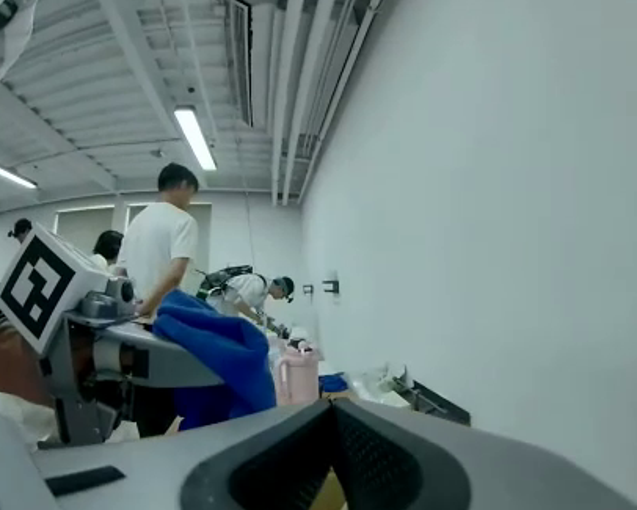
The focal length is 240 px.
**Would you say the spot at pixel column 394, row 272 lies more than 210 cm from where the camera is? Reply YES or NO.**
NO

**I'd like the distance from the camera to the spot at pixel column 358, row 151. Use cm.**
Its depth is about 151.7 cm.

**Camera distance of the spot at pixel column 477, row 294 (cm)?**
The depth is 53.8 cm.

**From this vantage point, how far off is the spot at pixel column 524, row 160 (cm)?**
About 40.9 cm.

